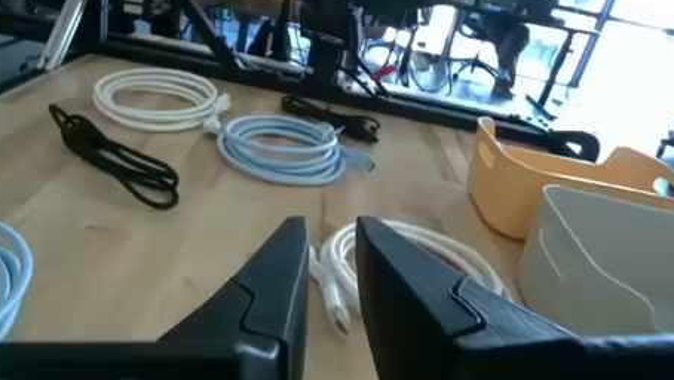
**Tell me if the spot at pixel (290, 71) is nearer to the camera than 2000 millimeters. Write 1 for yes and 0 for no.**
1

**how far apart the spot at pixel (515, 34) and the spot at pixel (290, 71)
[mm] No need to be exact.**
3510 millimeters

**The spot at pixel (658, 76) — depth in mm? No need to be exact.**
4116 millimeters

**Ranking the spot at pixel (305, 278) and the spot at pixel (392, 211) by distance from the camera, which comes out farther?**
the spot at pixel (392, 211)

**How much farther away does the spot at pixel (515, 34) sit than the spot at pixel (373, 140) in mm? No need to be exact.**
3168 millimeters

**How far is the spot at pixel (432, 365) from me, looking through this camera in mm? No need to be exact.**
74 millimeters

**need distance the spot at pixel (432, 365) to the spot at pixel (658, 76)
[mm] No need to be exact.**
4898 millimeters

